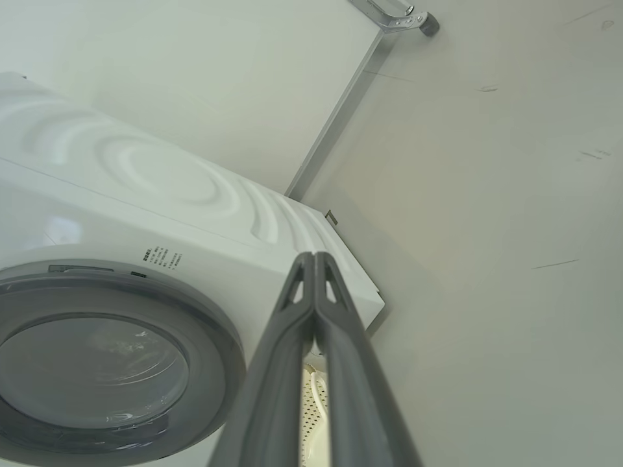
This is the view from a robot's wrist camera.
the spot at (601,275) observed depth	14.7 in.
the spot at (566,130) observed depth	18.7 in.
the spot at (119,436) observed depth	22.4 in.
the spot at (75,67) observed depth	31.6 in.
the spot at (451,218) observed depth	23.3 in.
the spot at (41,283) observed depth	15.3 in.
